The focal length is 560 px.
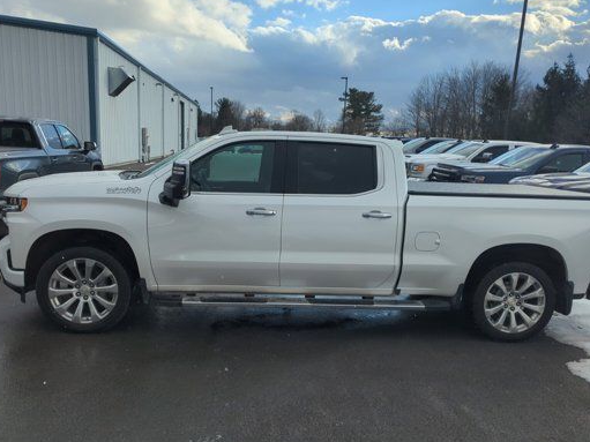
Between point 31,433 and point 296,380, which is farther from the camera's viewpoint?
point 296,380

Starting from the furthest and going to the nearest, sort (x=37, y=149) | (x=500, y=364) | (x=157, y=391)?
(x=37, y=149) → (x=500, y=364) → (x=157, y=391)

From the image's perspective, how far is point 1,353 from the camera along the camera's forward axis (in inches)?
176

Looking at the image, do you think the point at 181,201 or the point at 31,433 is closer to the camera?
the point at 31,433

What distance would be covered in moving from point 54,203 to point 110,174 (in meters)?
0.69

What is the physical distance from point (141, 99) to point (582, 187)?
2269cm

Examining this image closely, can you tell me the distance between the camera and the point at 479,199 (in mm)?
5014

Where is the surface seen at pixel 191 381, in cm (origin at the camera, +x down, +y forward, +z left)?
(119, 409, 77)

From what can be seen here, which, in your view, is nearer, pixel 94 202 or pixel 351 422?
pixel 351 422

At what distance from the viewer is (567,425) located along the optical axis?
3.70 metres

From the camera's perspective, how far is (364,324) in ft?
18.4

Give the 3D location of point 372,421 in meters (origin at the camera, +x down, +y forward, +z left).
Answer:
(1.31, 3.61, -0.50)

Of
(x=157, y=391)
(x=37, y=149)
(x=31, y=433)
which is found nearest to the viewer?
(x=31, y=433)

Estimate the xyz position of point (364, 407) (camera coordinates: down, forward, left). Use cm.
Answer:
(128, 380, -47)

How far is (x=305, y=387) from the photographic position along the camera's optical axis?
13.4ft

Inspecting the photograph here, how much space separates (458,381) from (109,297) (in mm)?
3056

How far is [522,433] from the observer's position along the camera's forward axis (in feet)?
11.7

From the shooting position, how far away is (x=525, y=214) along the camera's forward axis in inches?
196

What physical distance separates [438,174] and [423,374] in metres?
8.36

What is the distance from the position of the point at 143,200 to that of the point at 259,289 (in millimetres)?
1286

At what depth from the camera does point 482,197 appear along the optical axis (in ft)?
16.5

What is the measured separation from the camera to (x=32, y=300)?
594cm

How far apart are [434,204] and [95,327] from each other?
321cm
